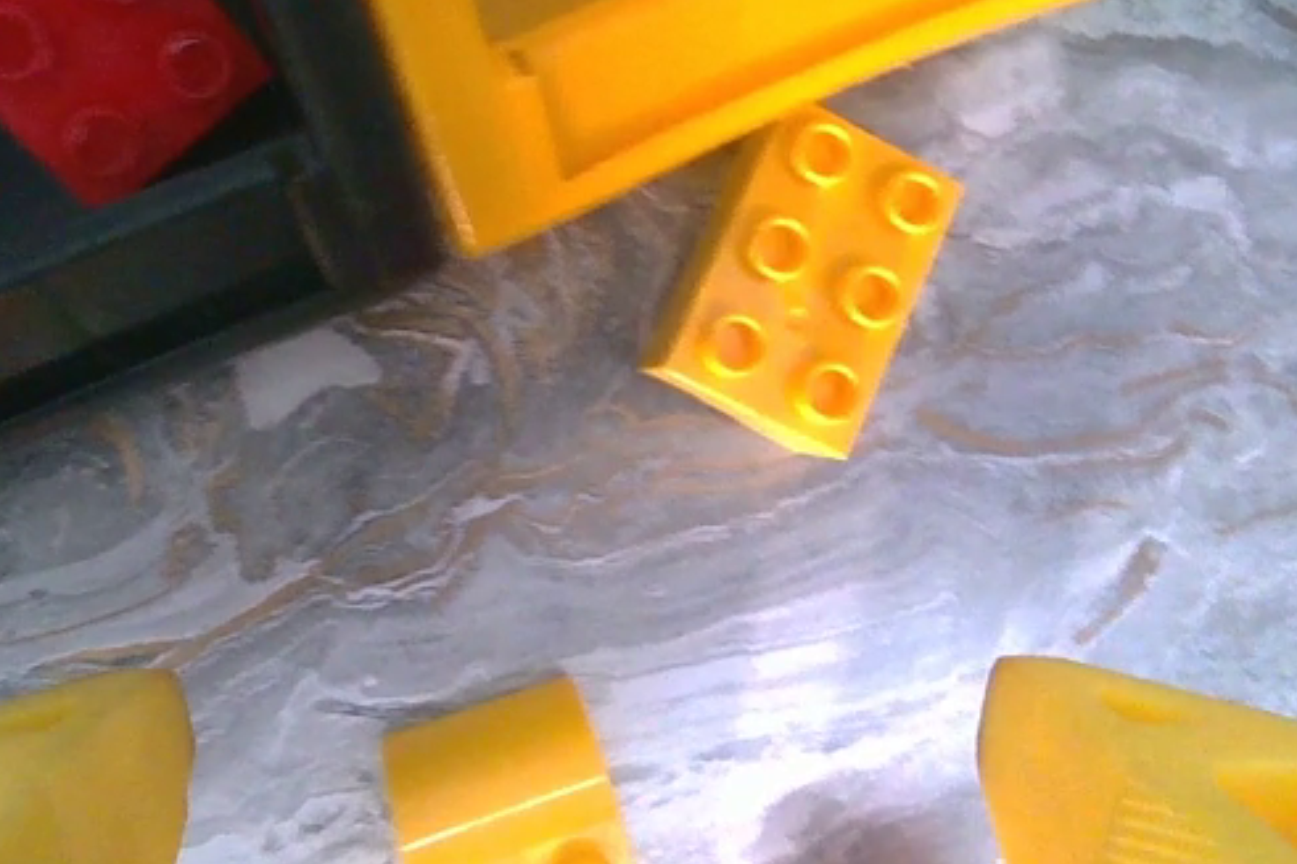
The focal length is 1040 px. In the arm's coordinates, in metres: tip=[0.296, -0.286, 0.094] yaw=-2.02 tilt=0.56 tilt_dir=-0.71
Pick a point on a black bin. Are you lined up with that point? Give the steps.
Black bin: pixel (27, 344)
Spot straight below the gripper: (502, 593)
Gap right in the picture: about -0.061 m
Gap up in the picture: about 0.036 m
Picture right, in the arm's axes = (cos(yaw), sin(yaw)) = (cos(-2.02), sin(-2.02)) = (-0.434, -0.901)
Picture up, in the arm's axes = (-sin(yaw), cos(yaw)) = (0.901, -0.434)
Move = gap right * picture right + gap up * picture up = -0.061 * (-0.434, -0.901) + 0.036 * (0.901, -0.434) = (0.059, 0.039) m
Target = tip + move = (0.296, -0.286) + (0.059, 0.039) = (0.355, -0.247) m
Length of the move = sqrt(0.059^2 + 0.039^2) = 0.071 m
Lined up (within 0.02 m)? 0.071 >= 0.02, so no
